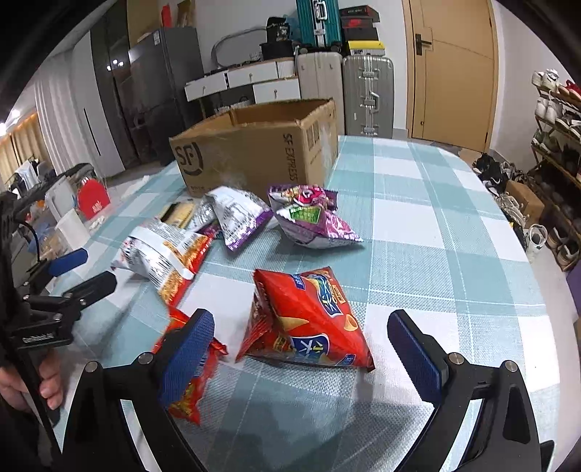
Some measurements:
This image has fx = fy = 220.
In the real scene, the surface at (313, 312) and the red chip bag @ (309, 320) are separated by 0.5cm, point to point.
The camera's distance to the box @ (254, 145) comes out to 22.3cm.
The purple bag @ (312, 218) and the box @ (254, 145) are 11.4cm apart.
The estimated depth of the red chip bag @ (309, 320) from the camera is 11.5cm.
